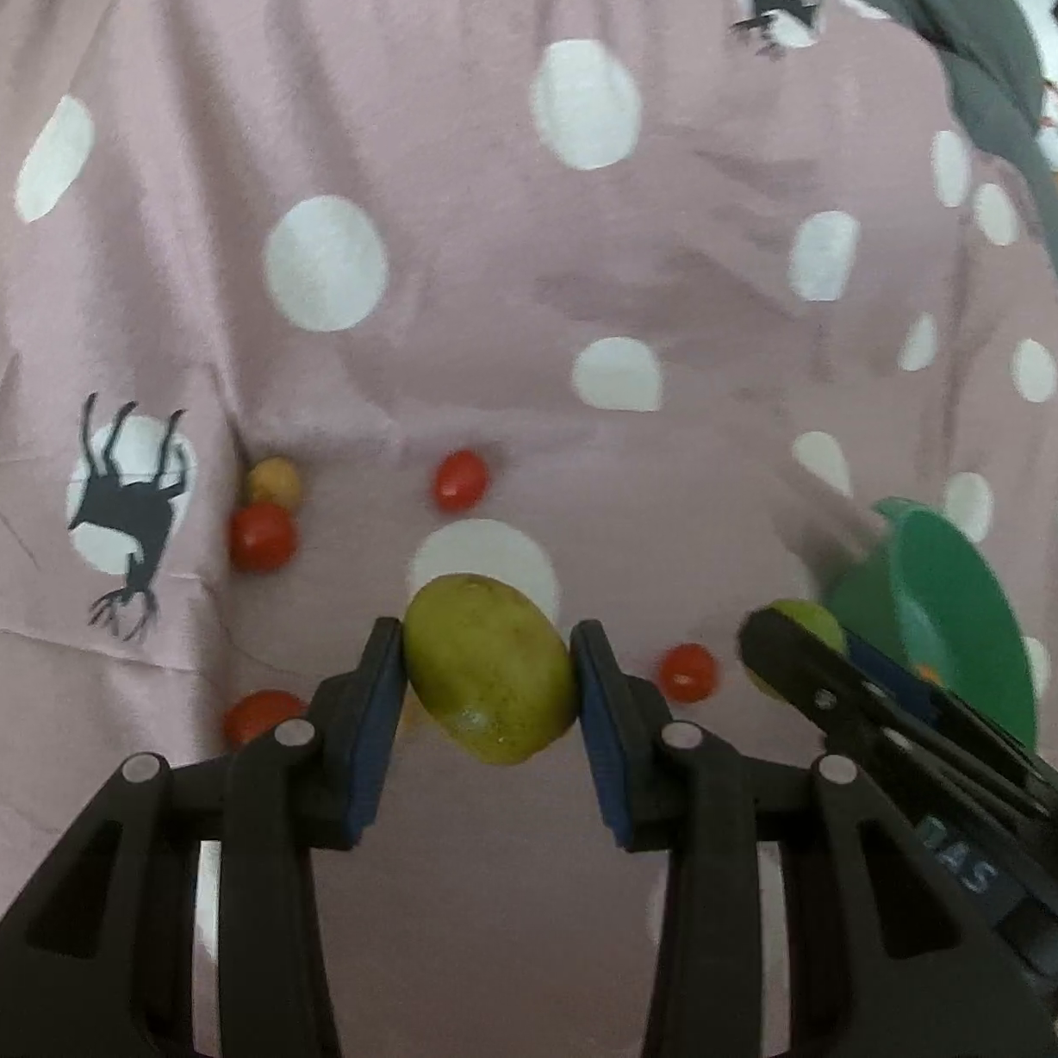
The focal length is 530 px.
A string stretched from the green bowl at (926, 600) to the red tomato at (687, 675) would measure 25.1cm.
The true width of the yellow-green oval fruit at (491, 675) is 3.2cm.
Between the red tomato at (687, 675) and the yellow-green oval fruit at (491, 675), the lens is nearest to the yellow-green oval fruit.
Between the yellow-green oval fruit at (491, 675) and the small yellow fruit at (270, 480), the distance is 15.3cm.
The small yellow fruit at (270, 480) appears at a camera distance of 21.2cm.
